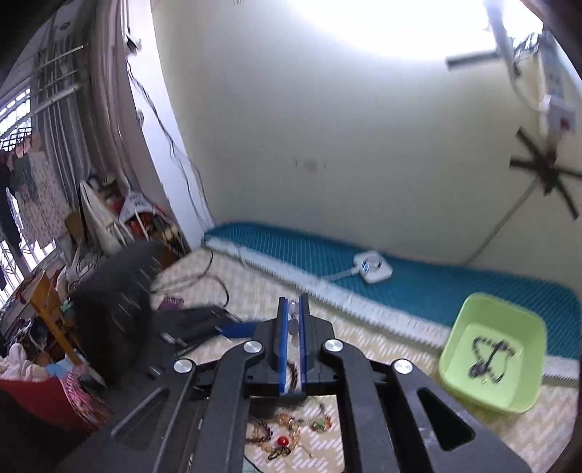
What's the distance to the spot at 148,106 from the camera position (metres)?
0.566
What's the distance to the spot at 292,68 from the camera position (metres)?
0.342
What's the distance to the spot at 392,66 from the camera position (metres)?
0.244
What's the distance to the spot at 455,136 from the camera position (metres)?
0.252
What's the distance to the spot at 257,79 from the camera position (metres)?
0.399
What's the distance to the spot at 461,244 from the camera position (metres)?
0.339
